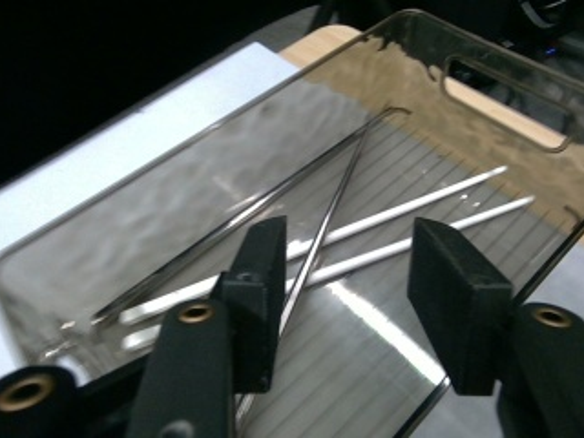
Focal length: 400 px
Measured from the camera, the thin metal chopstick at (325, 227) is 9 inches away.
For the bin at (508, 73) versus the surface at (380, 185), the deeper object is the surface at (380, 185).
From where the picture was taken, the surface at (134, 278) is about 9 inches away.
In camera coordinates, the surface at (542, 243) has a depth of 9 inches.
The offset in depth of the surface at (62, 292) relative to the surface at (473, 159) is -2 inches.
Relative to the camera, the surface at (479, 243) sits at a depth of 9 inches.
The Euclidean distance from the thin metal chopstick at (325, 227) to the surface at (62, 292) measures 6 inches.
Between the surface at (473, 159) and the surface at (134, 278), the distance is 9 inches.
